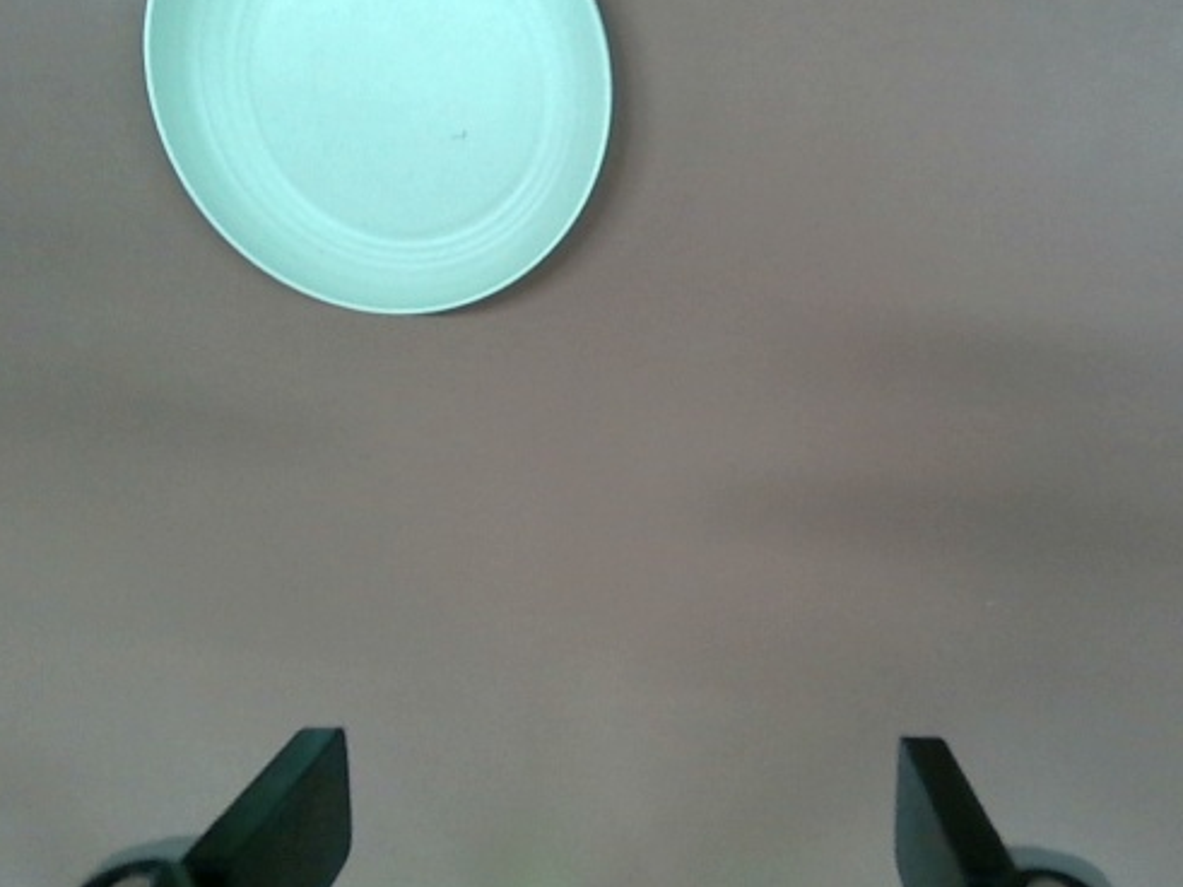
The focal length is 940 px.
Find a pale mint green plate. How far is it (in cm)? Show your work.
Pixel: (379, 71)
Edges: (148, 72), (608, 72)
Size in pixels = 608 - 148 = 460 px
Actual size ~ 22.5 cm
Depth = focal length * actual size / size in pixels = 940 * 22.5 / 460 = 46.0 cm
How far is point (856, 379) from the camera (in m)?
0.530
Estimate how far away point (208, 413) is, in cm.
53.2
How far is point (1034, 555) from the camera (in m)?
0.568
